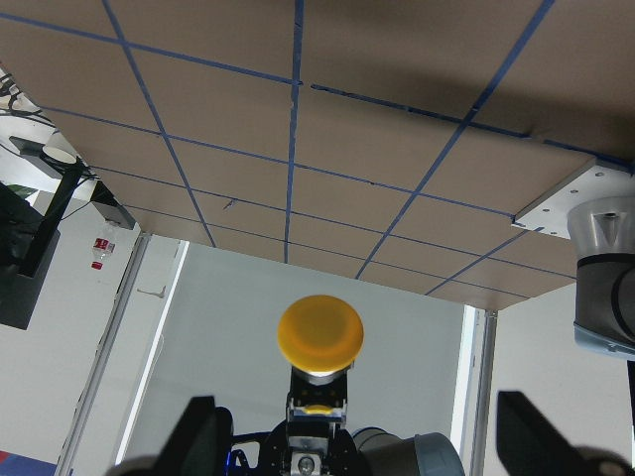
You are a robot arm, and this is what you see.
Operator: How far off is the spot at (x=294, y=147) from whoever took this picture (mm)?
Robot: 800 millimeters
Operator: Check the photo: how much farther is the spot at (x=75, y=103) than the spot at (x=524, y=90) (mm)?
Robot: 259 millimeters
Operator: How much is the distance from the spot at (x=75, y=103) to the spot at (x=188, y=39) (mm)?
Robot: 344 millimeters
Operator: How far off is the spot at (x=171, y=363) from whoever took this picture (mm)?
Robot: 2589 millimeters
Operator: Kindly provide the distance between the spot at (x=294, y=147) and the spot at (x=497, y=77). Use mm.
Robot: 362 millimeters
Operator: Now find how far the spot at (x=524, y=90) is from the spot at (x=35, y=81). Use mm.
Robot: 759 millimeters
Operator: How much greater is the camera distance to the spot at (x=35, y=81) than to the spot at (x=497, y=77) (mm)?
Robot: 227 millimeters
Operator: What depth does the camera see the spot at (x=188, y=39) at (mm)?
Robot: 592 millimeters
